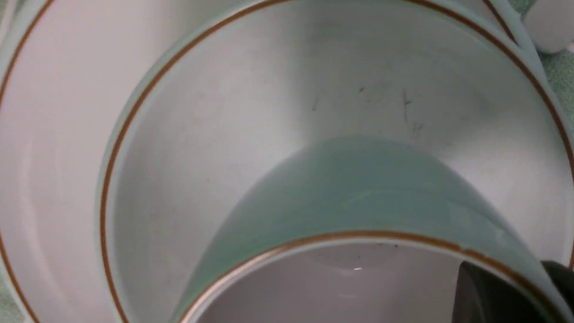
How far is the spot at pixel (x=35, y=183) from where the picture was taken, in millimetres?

roughly 164 millimetres

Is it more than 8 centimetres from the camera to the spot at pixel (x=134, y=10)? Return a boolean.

true

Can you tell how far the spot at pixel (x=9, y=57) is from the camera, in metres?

roughly 0.151 metres

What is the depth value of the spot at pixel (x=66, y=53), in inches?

roughly 6.1 inches

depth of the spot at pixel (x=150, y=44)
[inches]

roughly 6.3 inches

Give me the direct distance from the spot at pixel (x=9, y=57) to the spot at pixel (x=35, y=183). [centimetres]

roughly 3.8 centimetres

